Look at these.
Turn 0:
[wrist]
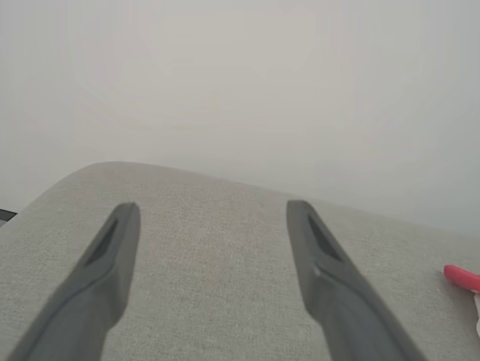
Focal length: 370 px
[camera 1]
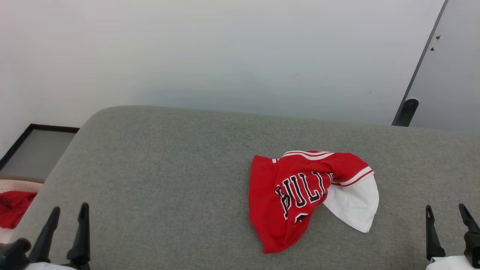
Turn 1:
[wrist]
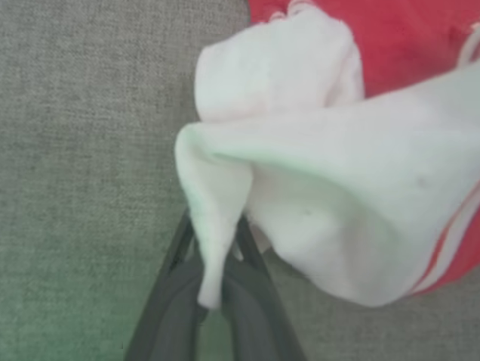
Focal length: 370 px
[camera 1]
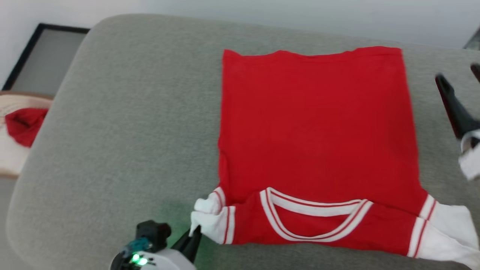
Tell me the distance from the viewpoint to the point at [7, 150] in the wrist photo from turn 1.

0.097 metres

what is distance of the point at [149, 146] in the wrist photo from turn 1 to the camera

0.106 metres

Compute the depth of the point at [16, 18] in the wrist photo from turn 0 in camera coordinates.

0.626 metres

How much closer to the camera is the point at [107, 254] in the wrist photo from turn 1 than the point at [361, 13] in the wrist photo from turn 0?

0.490 metres

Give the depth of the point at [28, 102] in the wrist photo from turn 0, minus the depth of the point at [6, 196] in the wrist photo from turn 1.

0.616 metres

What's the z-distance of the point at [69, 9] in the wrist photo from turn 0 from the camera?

0.613 metres

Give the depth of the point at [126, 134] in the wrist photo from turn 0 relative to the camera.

0.728 metres

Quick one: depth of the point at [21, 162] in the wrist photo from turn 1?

0.097 metres

